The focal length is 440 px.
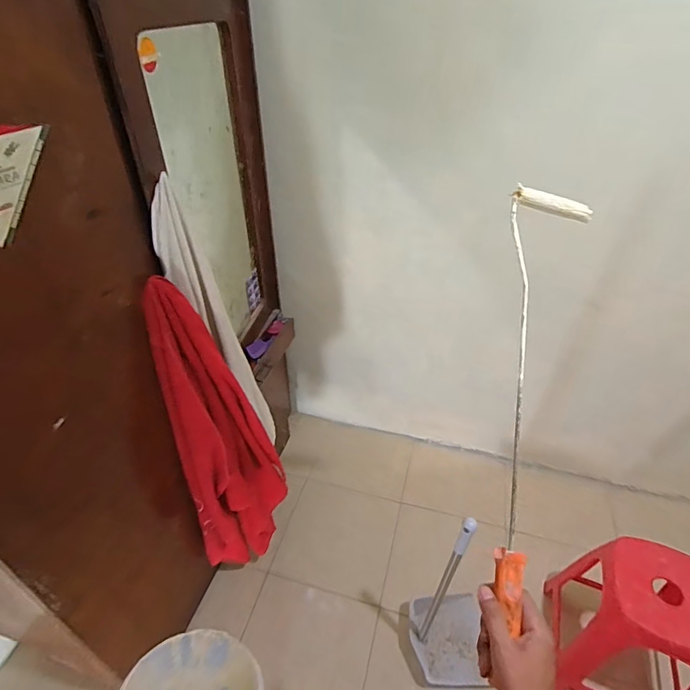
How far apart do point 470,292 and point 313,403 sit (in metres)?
0.893

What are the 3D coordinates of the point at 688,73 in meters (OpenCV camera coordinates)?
(0.855, -0.678, 1.096)

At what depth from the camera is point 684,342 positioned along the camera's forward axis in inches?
58.52

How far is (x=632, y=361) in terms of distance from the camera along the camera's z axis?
157.6 centimetres

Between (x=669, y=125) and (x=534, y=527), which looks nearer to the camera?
(x=669, y=125)

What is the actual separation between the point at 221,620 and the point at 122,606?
0.543 m

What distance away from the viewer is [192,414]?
100.8 cm

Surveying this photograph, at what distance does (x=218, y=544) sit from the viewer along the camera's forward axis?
1.335 m

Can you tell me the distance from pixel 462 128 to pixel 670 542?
1.633m

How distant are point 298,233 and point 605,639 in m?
1.479

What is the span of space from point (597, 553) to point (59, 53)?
1.668 metres

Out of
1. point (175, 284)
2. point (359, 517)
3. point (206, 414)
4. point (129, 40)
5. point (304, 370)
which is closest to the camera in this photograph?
point (129, 40)

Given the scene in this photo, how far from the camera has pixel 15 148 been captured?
0.583 metres

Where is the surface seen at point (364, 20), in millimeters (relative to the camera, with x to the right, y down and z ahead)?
(51, -855, 1158)

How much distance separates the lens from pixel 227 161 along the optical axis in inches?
44.41

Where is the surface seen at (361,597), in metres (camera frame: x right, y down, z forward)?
(0.058, 0.867, 1.511)

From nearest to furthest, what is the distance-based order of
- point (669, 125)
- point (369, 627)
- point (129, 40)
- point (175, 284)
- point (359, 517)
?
point (129, 40) < point (175, 284) < point (669, 125) < point (369, 627) < point (359, 517)

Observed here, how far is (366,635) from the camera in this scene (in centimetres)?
142.6

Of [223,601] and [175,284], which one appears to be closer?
[175,284]

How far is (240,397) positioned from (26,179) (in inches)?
24.65

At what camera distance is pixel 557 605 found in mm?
1389

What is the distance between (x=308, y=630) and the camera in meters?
1.472
